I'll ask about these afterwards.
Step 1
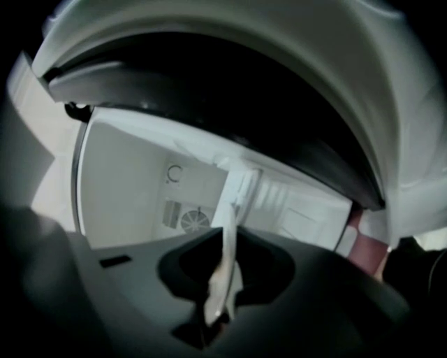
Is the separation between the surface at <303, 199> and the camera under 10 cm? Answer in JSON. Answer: {"estimate": false}
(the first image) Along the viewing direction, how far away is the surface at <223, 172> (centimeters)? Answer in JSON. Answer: {"estimate_cm": 27.9}
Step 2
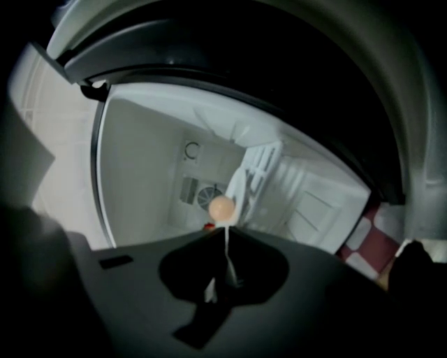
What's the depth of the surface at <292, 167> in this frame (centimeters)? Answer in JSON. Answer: {"estimate_cm": 28.0}
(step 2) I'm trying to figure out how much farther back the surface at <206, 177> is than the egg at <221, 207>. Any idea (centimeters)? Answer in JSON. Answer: {"estimate_cm": 14.2}
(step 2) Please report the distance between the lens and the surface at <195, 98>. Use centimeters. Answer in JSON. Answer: {"estimate_cm": 6.6}
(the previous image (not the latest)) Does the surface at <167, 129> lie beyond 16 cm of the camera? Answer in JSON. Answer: {"estimate": false}
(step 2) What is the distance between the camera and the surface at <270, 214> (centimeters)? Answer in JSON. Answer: {"estimate_cm": 32.1}
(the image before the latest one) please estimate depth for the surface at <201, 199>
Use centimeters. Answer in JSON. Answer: {"estimate_cm": 28.0}
